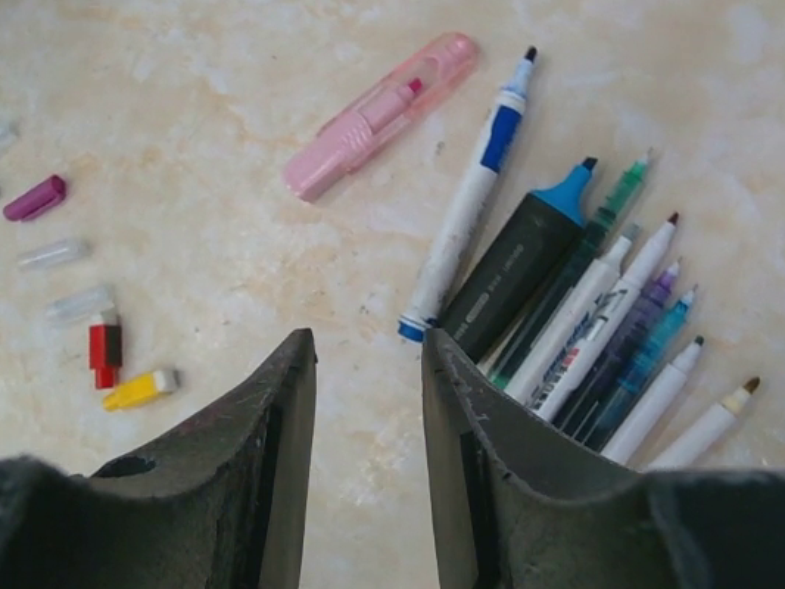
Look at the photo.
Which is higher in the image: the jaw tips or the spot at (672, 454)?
The jaw tips
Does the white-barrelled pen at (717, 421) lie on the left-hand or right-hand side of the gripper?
Right
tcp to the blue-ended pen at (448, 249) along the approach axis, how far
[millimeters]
Approximately 99 mm
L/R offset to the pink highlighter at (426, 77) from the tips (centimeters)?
2.3 cm to the right
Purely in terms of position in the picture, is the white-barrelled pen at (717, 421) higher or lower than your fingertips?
Lower
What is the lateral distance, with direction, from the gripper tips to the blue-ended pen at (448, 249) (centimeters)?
3.1 cm to the right
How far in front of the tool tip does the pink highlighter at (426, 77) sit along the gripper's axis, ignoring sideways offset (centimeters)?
Approximately 17.5 cm
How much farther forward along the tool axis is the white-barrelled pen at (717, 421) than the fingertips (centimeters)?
Approximately 2.4 cm
